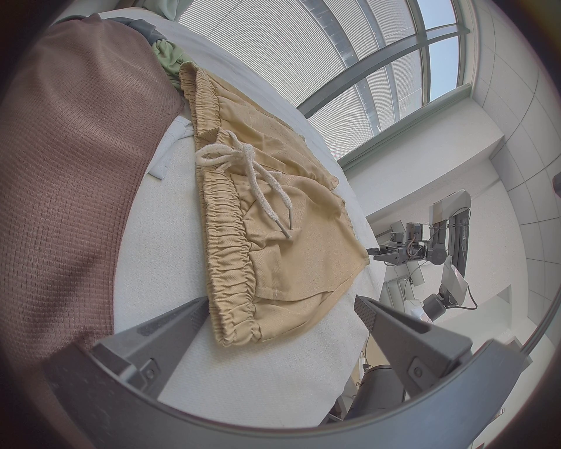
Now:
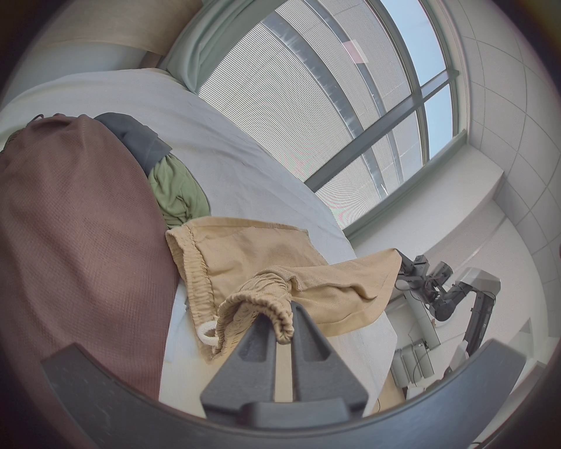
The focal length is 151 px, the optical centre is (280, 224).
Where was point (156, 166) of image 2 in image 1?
[158, 41]
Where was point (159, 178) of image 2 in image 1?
[161, 47]
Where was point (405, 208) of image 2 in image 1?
[399, 146]
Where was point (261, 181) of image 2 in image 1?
[252, 88]
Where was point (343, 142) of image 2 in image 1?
[336, 71]
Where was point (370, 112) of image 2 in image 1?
[368, 42]
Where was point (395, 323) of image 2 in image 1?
hidden
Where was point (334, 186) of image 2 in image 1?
[326, 114]
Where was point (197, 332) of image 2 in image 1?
[195, 154]
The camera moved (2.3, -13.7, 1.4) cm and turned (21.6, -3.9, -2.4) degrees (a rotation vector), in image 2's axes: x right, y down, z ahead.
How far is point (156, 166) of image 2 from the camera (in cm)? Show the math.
Same point in image 1: (158, 41)
Lens distortion: too large to triangulate
Estimated depth ≈ 17.1 cm
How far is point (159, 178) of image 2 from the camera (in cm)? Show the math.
Same point in image 1: (161, 47)
Lens distortion: too large to triangulate
Estimated depth ≈ 17.1 cm
